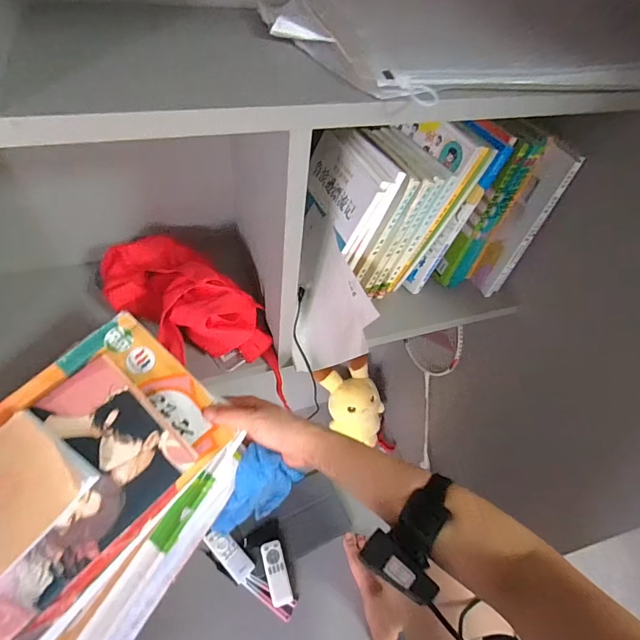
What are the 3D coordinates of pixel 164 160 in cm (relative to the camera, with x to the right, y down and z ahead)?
(-22.3, -23.0, 58.2)

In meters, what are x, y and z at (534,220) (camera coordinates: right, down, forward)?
(0.295, -0.137, 0.558)

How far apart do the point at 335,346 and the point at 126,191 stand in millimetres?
369

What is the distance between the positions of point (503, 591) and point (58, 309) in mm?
590

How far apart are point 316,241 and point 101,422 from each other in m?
0.340

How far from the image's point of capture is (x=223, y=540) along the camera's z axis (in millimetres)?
960

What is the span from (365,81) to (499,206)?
1.066 ft

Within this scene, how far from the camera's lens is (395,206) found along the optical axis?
51.5 cm

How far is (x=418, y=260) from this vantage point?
24.03 inches

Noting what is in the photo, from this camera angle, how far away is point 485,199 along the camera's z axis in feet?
1.830

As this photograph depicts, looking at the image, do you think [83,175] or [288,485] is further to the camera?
[83,175]

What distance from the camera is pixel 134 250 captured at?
52.4 cm

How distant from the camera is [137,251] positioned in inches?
20.71

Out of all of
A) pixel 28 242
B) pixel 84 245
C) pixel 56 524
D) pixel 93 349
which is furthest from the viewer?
pixel 84 245

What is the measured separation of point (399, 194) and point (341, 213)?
0.075 meters

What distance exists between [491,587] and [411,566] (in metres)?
0.064

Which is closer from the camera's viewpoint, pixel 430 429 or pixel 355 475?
pixel 355 475

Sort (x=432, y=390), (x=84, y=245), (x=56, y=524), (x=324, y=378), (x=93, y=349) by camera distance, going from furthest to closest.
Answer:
(x=324, y=378)
(x=432, y=390)
(x=84, y=245)
(x=93, y=349)
(x=56, y=524)

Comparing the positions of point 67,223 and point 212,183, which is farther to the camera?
point 212,183

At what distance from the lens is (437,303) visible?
29.58 inches

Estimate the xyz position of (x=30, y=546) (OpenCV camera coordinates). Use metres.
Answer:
(-0.237, 0.186, 0.332)

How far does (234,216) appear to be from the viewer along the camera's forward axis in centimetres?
61.3

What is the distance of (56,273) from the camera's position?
21.23 inches
